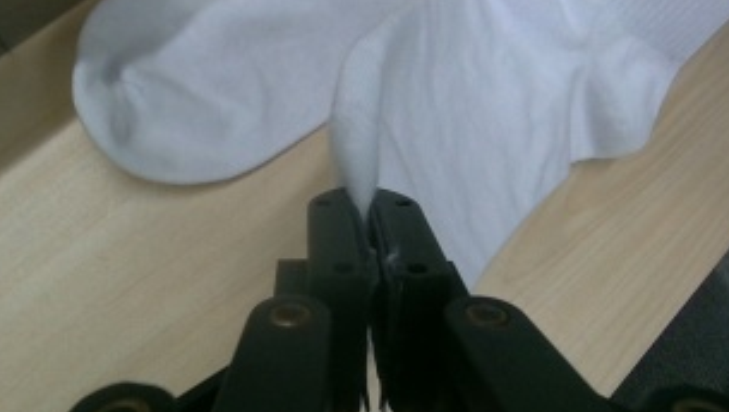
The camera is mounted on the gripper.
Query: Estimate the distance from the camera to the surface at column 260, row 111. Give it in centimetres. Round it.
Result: 19
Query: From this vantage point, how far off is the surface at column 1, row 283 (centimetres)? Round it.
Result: 16
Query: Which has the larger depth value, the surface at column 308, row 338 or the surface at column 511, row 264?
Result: surface at column 511, row 264
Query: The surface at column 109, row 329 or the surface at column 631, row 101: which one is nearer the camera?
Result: surface at column 109, row 329
